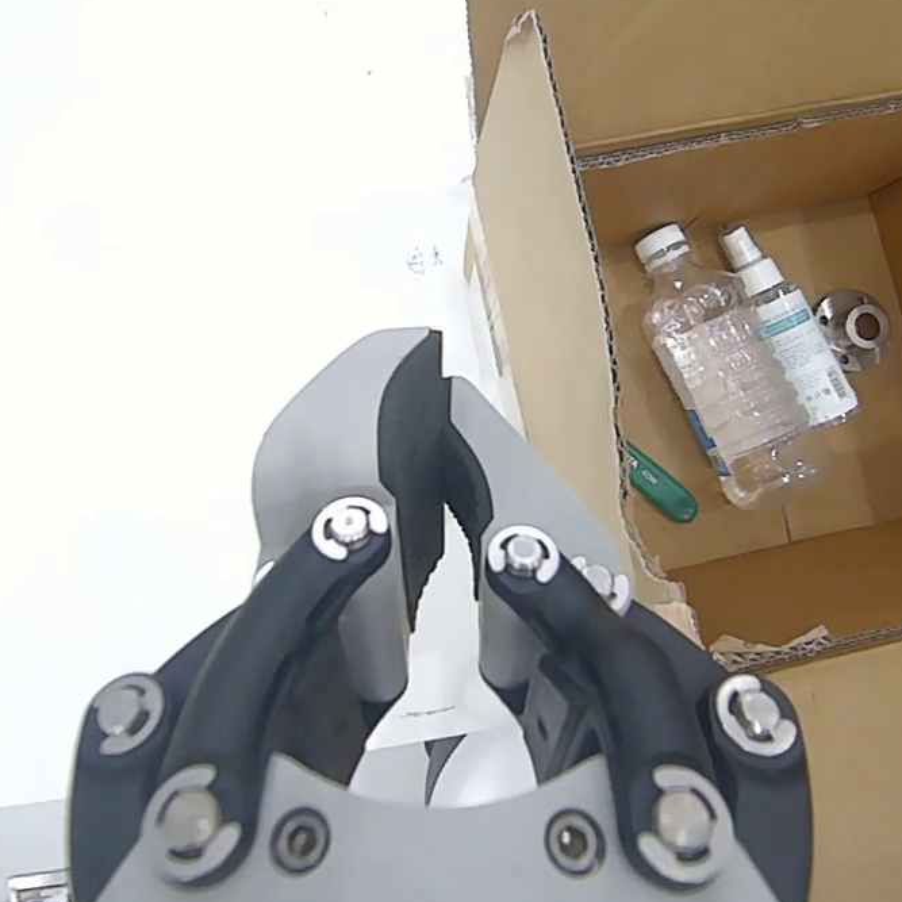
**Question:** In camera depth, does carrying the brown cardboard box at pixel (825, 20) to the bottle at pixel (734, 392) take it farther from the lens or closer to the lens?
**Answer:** Farther

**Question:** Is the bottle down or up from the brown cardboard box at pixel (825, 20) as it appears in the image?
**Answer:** Down

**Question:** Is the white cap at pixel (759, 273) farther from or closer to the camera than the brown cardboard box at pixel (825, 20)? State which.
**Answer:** Farther

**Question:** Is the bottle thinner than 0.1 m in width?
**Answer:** Yep

